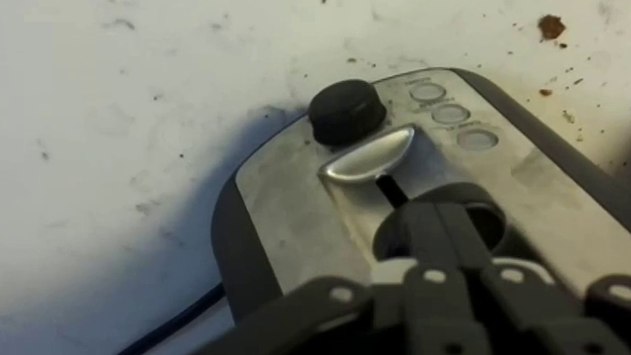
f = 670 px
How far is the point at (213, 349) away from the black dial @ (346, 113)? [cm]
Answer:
14.5 cm
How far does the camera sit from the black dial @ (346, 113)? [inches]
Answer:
9.5 in
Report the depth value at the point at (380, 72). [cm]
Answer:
29.4 cm
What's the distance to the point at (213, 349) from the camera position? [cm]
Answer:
10.7 cm
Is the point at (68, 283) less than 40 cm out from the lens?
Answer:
yes
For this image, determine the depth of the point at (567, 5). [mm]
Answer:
303 mm
